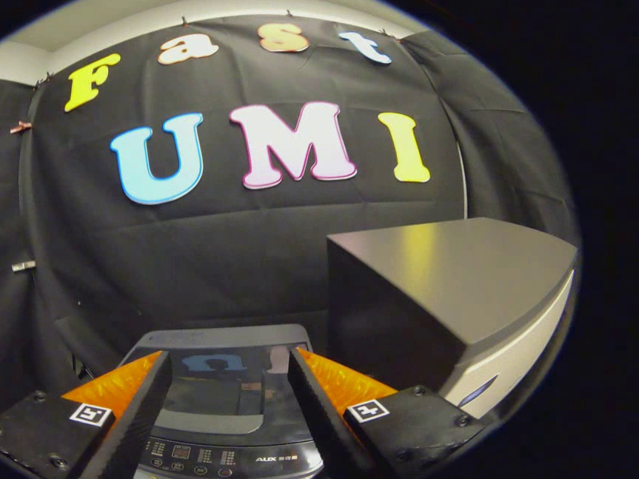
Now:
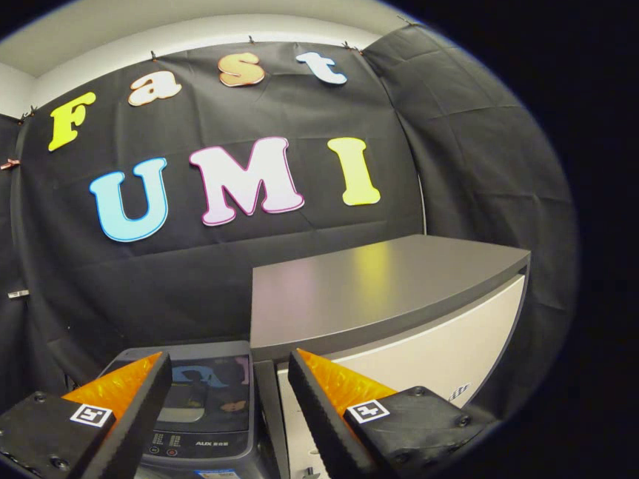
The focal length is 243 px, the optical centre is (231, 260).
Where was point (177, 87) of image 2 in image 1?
[214, 48]
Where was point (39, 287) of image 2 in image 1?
[47, 258]
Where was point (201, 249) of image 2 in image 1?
[239, 214]
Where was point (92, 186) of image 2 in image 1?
[114, 143]
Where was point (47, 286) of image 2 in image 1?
[57, 256]
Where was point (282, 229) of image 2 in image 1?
[332, 199]
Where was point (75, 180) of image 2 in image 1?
[94, 138]
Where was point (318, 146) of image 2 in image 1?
[369, 117]
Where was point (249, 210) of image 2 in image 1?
[297, 174]
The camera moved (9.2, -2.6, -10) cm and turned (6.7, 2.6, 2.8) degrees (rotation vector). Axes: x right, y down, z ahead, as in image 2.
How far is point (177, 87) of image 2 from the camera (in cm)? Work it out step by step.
In image 1: (214, 48)
Lens distortion: too large to triangulate
Depth by eye ≈ 75.5 cm
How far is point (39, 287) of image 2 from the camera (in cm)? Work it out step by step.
In image 1: (47, 258)
Lens distortion: too large to triangulate
Depth by eye ≈ 89.2 cm
